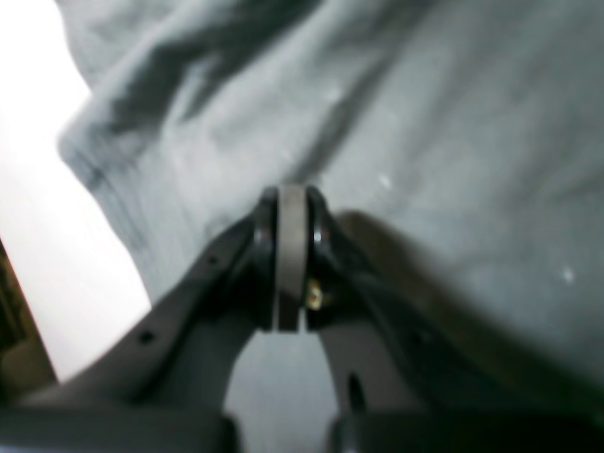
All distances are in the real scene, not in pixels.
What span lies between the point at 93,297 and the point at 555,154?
25.4 centimetres

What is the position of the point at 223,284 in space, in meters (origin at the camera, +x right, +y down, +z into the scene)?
(-0.019, 0.014, 0.081)

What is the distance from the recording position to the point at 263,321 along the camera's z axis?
0.103m

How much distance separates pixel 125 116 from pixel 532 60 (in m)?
0.163

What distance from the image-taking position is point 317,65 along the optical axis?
11.6 cm

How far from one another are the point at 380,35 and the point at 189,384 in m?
0.108

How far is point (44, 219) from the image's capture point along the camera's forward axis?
238mm

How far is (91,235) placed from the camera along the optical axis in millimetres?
209

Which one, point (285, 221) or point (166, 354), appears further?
point (285, 221)

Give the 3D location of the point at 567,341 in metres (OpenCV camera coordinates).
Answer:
(0.073, 0.032, 0.097)

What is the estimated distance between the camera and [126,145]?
172 millimetres

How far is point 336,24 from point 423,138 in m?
0.045

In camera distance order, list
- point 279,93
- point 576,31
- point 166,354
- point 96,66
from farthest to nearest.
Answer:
point 96,66 → point 279,93 → point 576,31 → point 166,354

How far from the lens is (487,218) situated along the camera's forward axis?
10.3 cm

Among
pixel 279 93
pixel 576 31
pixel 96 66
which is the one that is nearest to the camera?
pixel 576 31

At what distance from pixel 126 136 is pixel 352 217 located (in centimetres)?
12.5

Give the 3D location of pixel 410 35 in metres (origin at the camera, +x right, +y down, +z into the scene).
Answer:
(0.032, -0.056, 0.102)

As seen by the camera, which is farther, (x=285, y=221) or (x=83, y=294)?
(x=83, y=294)

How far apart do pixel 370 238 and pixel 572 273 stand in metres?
0.056

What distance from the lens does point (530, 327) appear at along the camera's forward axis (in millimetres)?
101

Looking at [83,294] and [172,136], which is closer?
[172,136]

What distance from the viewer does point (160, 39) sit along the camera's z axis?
0.138 m

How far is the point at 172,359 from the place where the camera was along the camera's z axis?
0.059 metres
